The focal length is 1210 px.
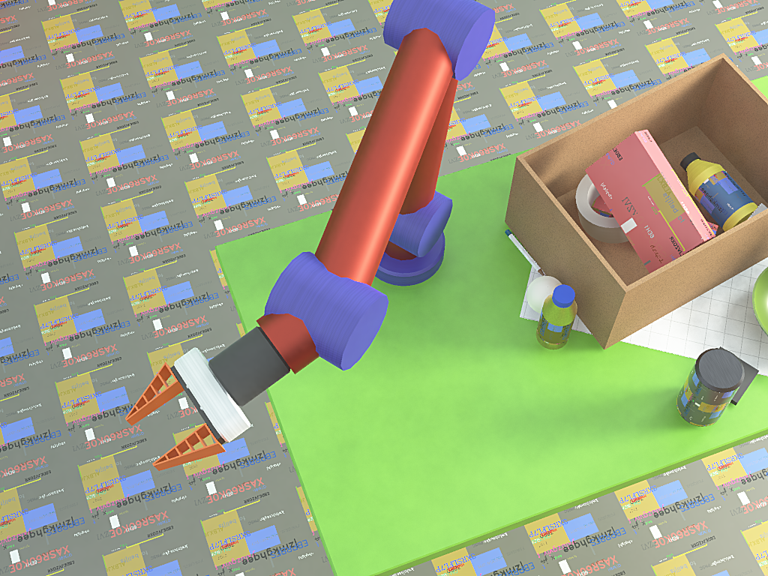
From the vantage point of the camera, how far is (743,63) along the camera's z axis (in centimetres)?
298.9

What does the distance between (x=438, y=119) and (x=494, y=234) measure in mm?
345

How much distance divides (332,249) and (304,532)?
1.166 meters

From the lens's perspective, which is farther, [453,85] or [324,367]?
[324,367]

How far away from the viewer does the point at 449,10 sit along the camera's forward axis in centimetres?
143.8

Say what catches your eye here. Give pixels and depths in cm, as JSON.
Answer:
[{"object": "box", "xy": [649, 201], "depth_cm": 169.8}, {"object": "bottle", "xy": [717, 192], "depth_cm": 183.7}]

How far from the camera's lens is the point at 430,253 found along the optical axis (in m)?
1.805

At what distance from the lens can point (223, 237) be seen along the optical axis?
271.6 cm

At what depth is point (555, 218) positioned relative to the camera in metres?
1.708

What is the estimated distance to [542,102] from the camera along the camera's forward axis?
2920mm

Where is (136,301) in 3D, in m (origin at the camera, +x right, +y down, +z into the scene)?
(-0.538, 0.030, 2.630)

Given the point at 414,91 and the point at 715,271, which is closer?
the point at 414,91

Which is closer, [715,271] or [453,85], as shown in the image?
[453,85]

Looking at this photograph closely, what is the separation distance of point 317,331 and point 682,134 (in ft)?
2.985

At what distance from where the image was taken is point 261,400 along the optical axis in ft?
8.259

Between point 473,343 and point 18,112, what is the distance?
1.581 meters

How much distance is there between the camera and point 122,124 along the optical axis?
287.0 cm

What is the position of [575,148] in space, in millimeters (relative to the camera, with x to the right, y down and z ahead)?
(285, -207, 1796)
